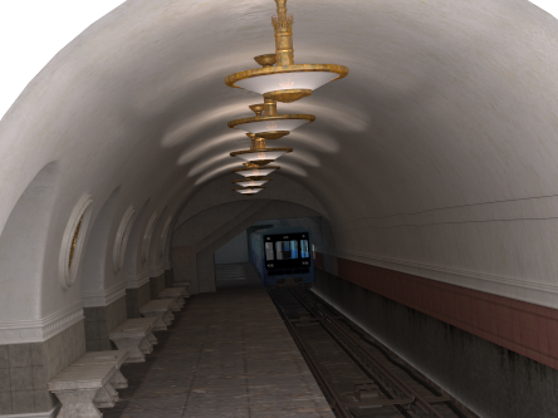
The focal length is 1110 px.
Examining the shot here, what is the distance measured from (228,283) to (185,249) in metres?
7.05

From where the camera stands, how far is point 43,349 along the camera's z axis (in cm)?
1214

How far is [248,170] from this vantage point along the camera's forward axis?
22.0m

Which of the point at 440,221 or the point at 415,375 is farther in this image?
the point at 415,375

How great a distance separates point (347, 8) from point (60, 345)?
5.76m

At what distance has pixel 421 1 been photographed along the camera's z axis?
9.25 m

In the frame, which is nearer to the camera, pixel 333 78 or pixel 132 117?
pixel 333 78

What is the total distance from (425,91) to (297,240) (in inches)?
1342

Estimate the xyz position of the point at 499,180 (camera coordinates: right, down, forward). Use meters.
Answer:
(2.54, -0.33, 13.11)

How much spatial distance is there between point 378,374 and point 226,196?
15814 mm

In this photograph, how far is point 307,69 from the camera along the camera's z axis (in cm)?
867

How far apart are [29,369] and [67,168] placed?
2.34m

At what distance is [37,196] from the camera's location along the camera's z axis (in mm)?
11645

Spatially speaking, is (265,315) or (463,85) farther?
(265,315)

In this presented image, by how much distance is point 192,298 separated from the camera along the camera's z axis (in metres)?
36.0

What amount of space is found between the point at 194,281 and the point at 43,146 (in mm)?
28741

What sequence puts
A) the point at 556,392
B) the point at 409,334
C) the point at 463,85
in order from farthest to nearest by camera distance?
the point at 409,334 → the point at 556,392 → the point at 463,85

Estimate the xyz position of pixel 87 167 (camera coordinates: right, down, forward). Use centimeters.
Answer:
(-221, -48, 1278)

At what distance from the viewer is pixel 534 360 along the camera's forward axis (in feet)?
44.4

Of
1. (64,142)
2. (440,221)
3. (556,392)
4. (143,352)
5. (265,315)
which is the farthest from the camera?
(265,315)

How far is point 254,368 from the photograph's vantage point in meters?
16.4

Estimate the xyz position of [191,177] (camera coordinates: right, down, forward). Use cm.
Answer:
(-225, -81, 2859)

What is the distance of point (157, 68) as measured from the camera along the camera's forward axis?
36.7 feet
